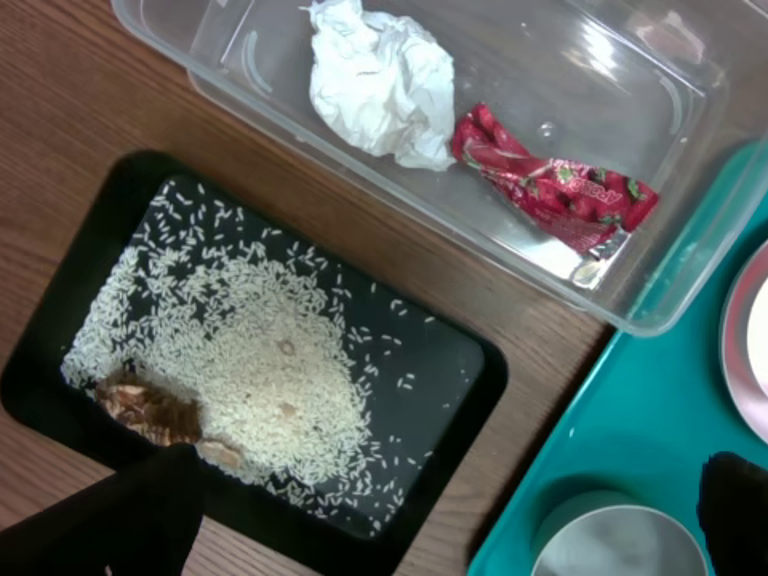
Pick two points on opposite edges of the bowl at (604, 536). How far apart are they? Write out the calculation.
True size ≈ 10.1 cm
Opposite edges: (536, 533), (690, 533)
Size in the image = 690 - 536 = 154 px
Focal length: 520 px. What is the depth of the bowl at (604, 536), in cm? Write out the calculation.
Distance = focal length * true size / size in the image = 520 * 10.1 / 154 = 34.1 cm
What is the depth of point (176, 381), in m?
0.35
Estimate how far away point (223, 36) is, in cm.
32.4
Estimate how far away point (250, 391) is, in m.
0.35
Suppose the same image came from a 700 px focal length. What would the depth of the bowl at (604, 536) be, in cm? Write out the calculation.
Distance = focal length * true size / size in the image = 700 * 10.1 / 154 = 45.9 cm
